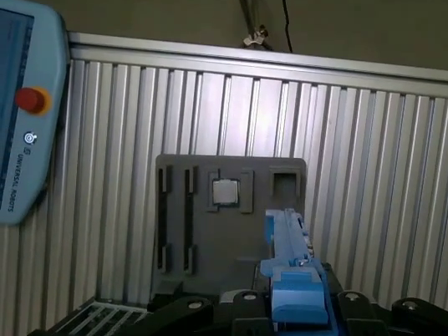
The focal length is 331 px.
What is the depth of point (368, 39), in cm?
119.9
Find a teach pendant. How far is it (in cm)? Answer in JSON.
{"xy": [25, 103], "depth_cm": 40.9}
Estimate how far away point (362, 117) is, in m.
0.445
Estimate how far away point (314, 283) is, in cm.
12.3
